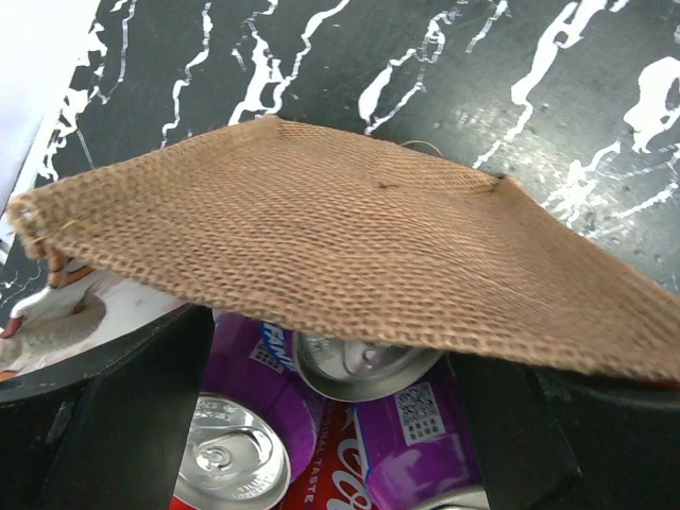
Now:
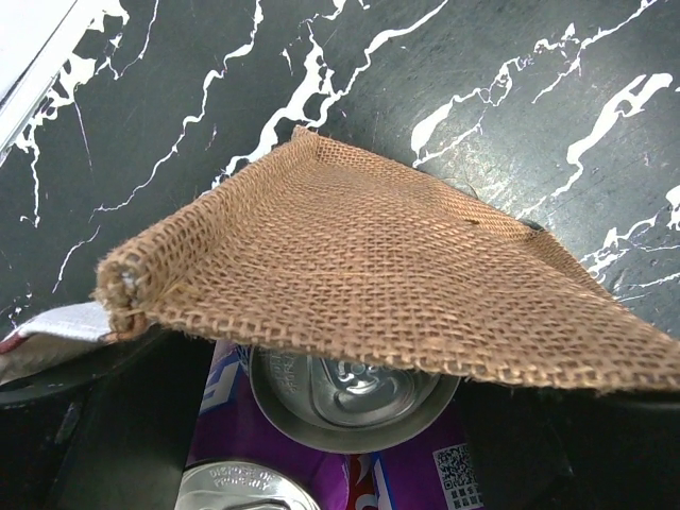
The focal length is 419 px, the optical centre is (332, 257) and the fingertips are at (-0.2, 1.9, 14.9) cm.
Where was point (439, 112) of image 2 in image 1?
[380, 78]
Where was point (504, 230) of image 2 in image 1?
[461, 184]
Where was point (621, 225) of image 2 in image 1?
[583, 157]
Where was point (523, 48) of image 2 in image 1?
[446, 2]
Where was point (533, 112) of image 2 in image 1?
[470, 60]
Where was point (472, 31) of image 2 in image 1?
out of view
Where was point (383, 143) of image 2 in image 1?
[334, 117]
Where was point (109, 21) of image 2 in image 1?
[92, 56]
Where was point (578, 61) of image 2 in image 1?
[505, 2]
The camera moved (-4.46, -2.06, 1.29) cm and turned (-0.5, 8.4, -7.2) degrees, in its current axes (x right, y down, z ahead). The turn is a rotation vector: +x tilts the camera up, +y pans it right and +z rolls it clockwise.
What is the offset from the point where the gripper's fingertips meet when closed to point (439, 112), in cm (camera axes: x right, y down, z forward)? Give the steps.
In image 1: (380, 78)
Lens distortion: small
Corrected for the turn = (380, 78) rotated by (0.5, -8.4, 7.2) degrees = (341, 79)
Parallax in x = 341 − 439 = -98 px
Pixels from centre = 341 − 332 = 9 px
Depth = (focal length × move right − pixels from centre × move ahead) ÷ parallax = (419 × (-4.46) − 9 × 1.29) ÷ (-98) = (-1868.74 − 11.61) ÷ (-98) = -1880.35 ÷ (-98) = 19.2 cm
Right of the camera = (x − centre x) × depth ÷ focal length = (439 − 332) × 19.2 ÷ 419 = 4.9 cm
Down from the camera = (y − centre y) × depth ÷ focal length = (112 − 257) × 19.2 ÷ 419 = -6.6 cm
Offset = (right, down, depth) − fingertips = (4.9, -6.6, 19.2) − (-0.2, 1.9, 14.9) = (5.1, -8.5, 4.3) cm
Would the fingertips close on that exact spot? no
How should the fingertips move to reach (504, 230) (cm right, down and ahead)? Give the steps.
In image 1: (461, 184)
Lens distortion: small
Corrected for the turn = (461, 184) rotated by (0.5, -8.4, 7.2) degrees = (404, 195)
Parallax in x = 404 − 504 = -100 px
Pixels from centre = 404 − 332 = 72 px
Depth = (focal length × move right − pixels from centre × move ahead) ÷ parallax = (419 × (-4.46) − 72 × 1.29) ÷ (-100) = (-1868.74 − 92.88) ÷ (-100) = -1961.62 ÷ (-100) = 19.6 cm
Right of the camera = (x − centre x) × depth ÷ focal length = (504 − 332) × 19.6 ÷ 419 = 8.0 cm
Down from the camera = (y − centre y) × depth ÷ focal length = (230 − 257) × 19.6 ÷ 419 = -1.3 cm
Offset = (right, down, depth) − fingertips = (8.0, -1.3, 19.6) − (-0.2, 1.9, 14.9) = (8.2, -3.2, 4.7) cm
Would the fingertips close on that exact spot? no
